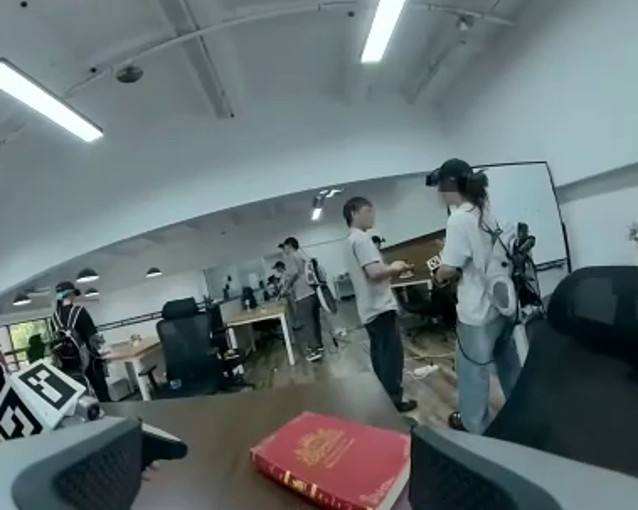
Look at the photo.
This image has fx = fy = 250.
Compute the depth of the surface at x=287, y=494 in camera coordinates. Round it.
32 centimetres

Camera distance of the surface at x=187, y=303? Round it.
209 centimetres

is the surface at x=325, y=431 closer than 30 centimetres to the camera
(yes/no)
no

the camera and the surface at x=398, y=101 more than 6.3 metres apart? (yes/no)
no

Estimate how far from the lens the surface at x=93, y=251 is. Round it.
286 centimetres

